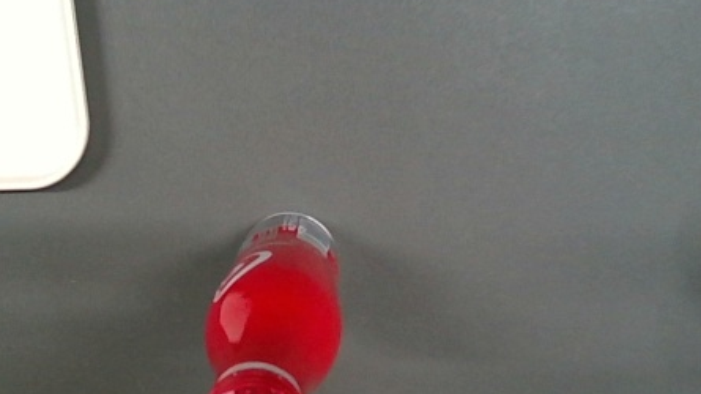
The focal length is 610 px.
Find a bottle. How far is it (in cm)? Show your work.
Pixel: (273, 325)
Endpoints: (205, 326), (330, 368)
Size in the image = √((330 − 205)² + (368 − 326)²) = 132 px
Real size ≈ 4.7 cm
Distance from the camera = focal length × real size / size in the image = 610 × 4.7 / 132 = 21.7 cm
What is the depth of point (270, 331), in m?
0.196
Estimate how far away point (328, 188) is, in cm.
31.8
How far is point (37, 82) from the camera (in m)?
0.299
